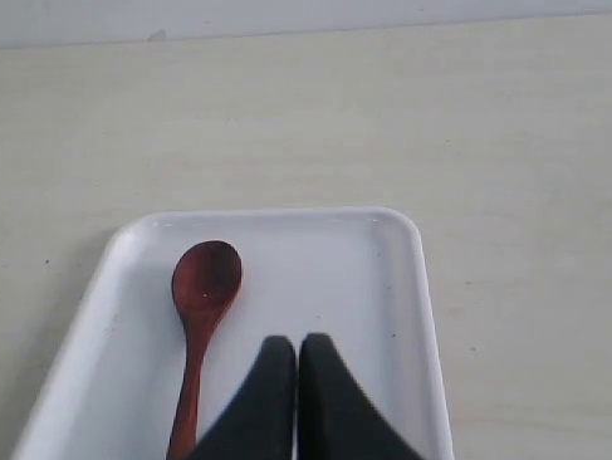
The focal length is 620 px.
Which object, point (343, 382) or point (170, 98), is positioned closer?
point (343, 382)

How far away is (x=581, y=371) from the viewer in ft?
1.02

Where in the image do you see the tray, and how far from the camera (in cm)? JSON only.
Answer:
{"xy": [397, 278], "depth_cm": 36.7}

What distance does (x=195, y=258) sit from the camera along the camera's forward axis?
371mm

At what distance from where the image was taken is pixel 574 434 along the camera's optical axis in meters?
0.28

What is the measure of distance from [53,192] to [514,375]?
346mm

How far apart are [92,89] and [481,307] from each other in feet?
1.41

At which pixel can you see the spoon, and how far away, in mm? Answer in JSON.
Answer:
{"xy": [199, 333], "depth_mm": 332}

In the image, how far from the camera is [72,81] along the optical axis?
61.3cm

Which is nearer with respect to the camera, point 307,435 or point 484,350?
point 307,435

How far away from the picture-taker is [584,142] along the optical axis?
459 mm

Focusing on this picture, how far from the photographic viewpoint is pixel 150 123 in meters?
0.54

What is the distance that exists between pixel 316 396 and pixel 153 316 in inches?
11.09

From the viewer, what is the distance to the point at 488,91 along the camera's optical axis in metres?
0.53

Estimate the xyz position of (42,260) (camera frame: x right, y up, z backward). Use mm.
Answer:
(-172, -20, -406)

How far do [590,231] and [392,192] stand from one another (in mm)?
126

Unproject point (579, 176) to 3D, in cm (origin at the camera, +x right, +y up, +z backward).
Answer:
(18.8, 3.7, -42.8)

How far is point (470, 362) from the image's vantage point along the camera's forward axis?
0.32 meters

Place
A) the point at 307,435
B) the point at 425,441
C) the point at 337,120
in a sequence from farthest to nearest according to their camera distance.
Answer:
the point at 337,120 → the point at 425,441 → the point at 307,435
